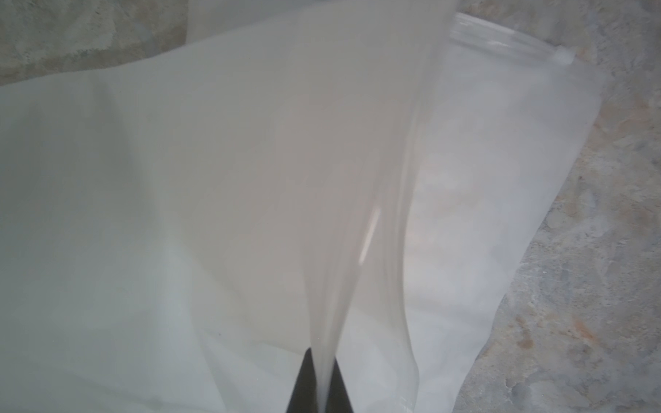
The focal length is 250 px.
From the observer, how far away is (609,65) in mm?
153

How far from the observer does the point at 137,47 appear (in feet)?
0.498

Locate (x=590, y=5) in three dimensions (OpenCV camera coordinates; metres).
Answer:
(0.145, -0.105, 0.148)

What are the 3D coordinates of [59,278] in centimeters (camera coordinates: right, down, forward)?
(-20.5, 5.1, 17.6)

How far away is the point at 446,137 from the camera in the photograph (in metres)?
0.158

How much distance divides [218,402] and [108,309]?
0.359 feet

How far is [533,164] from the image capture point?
16.2 cm

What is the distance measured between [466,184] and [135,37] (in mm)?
224

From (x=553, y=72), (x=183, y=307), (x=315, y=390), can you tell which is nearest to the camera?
(x=315, y=390)

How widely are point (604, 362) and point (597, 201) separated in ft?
0.408

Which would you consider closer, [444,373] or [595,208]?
[595,208]

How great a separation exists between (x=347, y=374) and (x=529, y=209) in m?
0.175

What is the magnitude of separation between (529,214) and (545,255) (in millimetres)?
33

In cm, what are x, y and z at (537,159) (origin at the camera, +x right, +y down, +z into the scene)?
(13.1, -2.8, 16.2)

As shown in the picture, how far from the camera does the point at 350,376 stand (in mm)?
193

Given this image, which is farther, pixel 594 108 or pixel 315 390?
pixel 594 108

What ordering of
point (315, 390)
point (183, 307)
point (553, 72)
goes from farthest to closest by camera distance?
point (183, 307), point (553, 72), point (315, 390)

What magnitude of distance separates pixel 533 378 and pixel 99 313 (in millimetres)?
345

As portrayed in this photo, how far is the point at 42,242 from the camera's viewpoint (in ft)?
0.563

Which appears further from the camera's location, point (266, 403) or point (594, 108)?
point (266, 403)

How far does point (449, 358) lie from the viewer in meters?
0.190

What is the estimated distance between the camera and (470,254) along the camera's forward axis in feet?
0.569

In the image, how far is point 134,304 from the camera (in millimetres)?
177
